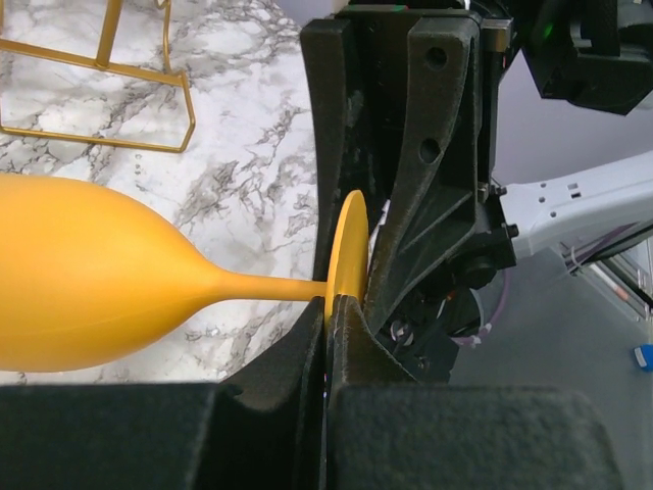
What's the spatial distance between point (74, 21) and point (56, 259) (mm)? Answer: 456 millimetres
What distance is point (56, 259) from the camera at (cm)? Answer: 13.3 centimetres
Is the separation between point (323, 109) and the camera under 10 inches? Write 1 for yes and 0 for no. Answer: 1
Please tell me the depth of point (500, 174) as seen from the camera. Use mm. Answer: 747 millimetres
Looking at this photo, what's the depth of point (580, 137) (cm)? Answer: 64.9 centimetres
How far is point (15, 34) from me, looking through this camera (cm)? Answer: 43.6 centimetres
